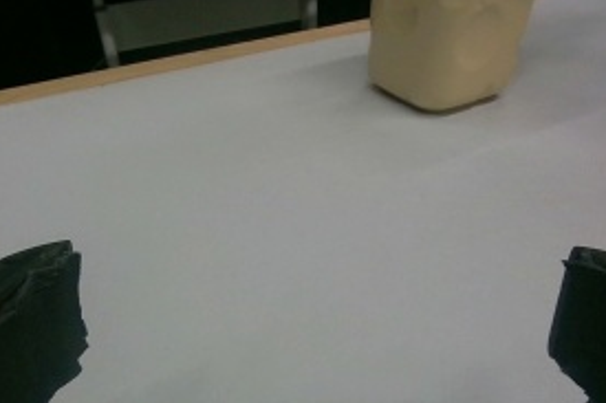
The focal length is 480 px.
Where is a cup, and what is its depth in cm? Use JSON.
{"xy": [448, 40], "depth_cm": 29.3}
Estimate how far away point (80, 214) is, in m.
0.257
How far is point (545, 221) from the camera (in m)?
0.236
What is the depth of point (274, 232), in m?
0.238
